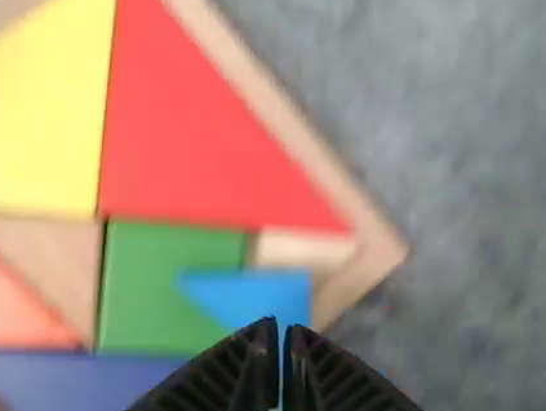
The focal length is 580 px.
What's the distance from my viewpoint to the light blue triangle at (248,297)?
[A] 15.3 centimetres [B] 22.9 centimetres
A
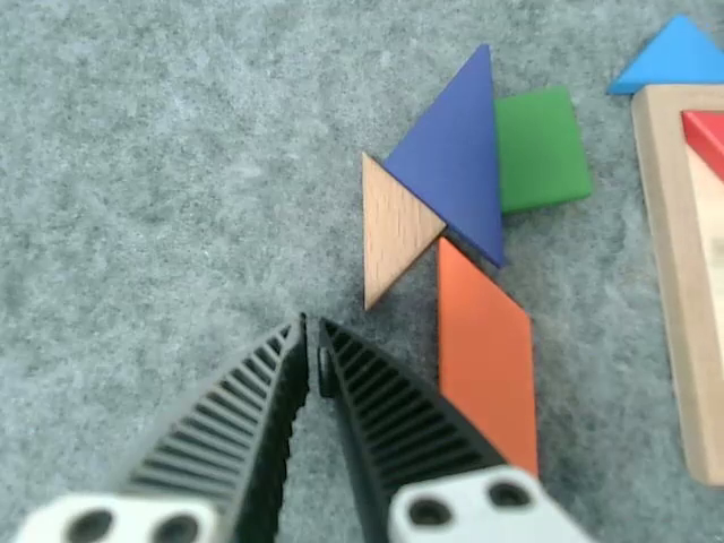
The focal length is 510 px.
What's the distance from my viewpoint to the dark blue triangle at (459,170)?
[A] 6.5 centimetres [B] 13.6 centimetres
B
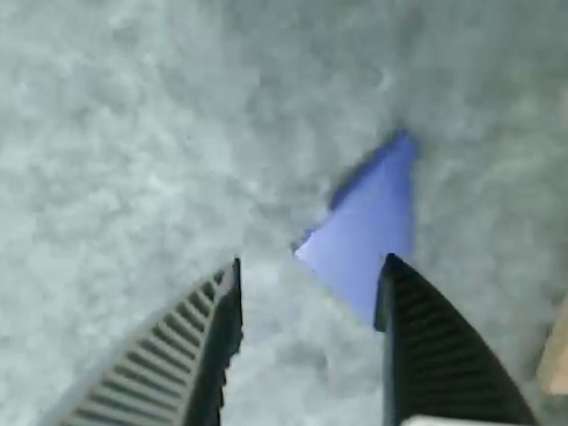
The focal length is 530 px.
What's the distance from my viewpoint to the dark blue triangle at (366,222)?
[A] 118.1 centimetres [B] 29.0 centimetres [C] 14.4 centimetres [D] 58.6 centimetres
C
